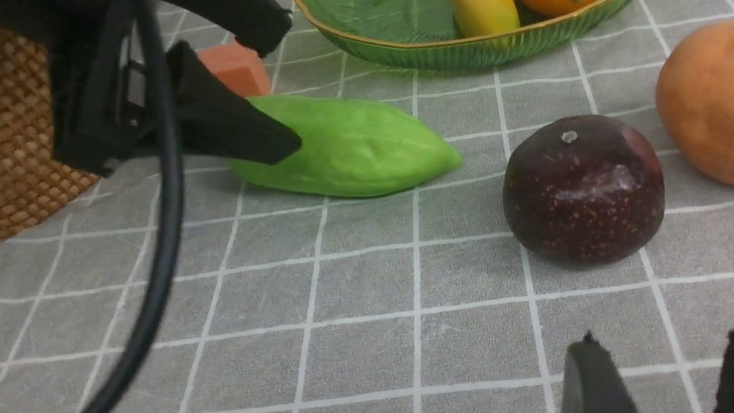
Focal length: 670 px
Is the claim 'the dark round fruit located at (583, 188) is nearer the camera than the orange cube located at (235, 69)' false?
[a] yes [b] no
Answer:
b
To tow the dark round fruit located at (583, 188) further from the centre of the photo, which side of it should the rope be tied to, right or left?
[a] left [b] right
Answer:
b
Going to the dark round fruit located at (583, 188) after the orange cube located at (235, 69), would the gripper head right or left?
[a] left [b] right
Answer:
b
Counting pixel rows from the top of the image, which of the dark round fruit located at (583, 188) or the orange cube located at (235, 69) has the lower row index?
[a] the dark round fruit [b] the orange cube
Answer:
b
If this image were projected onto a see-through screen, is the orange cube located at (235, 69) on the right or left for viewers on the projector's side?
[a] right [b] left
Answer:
b
